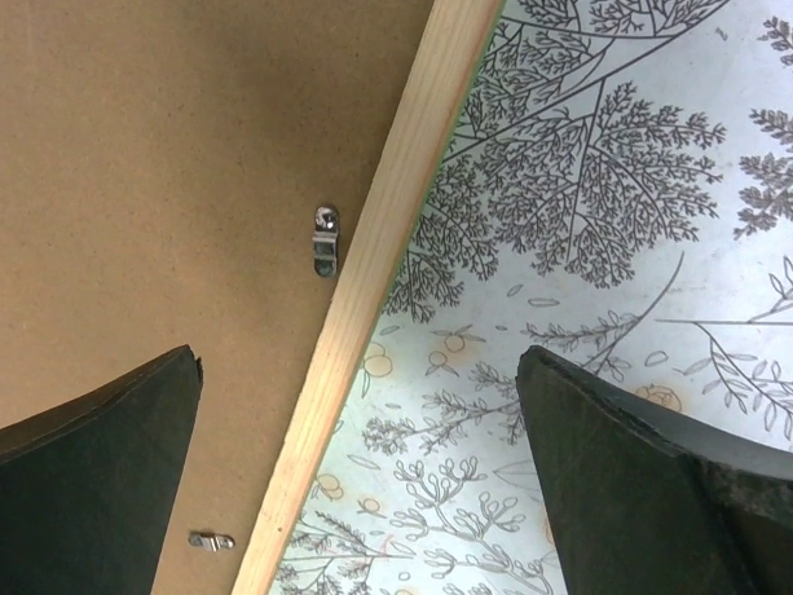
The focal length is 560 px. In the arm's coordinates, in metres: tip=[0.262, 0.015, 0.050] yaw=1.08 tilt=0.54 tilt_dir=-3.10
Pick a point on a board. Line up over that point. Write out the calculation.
Board: pixel (65, 168)
Spot straight below the gripper: (397, 291)
Offset right in the image: about -0.118 m
Offset up in the image: about 0.038 m
Image right, in the arm's axes = (cos(yaw), sin(yaw)) = (cos(1.08), sin(1.08)) = (0.471, 0.882)
Image up, in the arm's axes = (-sin(yaw), cos(yaw)) = (-0.882, 0.471)
Move = offset right * image right + offset up * image up = -0.118 * (0.471, 0.882) + 0.038 * (-0.882, 0.471) = (-0.089, -0.086) m
New position = tip + move = (0.262, 0.015) + (-0.089, -0.086) = (0.173, -0.071) m
Distance to move = sqrt((-0.089)^2 + (-0.086)^2) = 0.124 m
Lined up before the move (within 0.02 m)? 0.124 >= 0.02, so no
